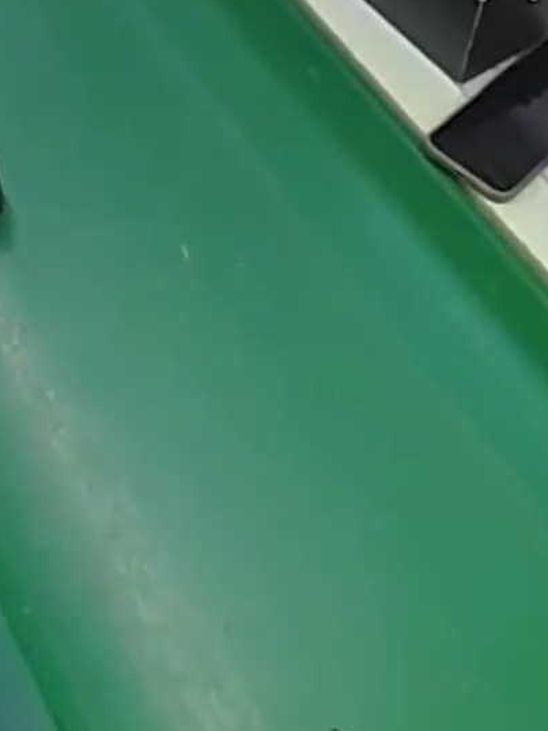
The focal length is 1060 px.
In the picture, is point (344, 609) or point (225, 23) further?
point (225, 23)

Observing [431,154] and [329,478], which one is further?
[431,154]

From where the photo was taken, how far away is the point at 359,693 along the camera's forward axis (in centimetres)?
57.7

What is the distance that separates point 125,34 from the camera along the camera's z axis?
0.880 meters

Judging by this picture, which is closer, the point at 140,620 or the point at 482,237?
the point at 140,620

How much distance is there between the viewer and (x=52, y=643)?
58.9cm

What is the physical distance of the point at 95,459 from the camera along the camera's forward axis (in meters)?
0.646

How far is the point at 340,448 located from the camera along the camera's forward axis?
2.163 ft

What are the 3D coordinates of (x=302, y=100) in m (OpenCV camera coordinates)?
(0.021, -0.199, 0.781)

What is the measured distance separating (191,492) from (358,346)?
5.68 inches

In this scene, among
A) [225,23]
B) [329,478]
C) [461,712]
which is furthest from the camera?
[225,23]

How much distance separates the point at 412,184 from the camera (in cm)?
74.1

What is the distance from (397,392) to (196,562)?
0.166 m

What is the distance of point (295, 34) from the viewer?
809mm

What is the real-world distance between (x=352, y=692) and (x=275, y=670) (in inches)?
1.68

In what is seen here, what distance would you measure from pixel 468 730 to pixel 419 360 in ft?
0.732

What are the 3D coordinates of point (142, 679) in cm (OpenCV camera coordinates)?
(-7.0, 16.6, 57.9)

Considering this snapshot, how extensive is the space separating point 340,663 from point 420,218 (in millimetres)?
305

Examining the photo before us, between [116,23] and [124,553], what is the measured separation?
0.490m

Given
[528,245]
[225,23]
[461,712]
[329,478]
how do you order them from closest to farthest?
[461,712], [329,478], [528,245], [225,23]

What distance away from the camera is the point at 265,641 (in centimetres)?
59.2

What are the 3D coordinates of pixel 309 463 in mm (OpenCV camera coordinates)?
(22, 59, 654)

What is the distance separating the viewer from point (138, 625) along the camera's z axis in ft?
1.950
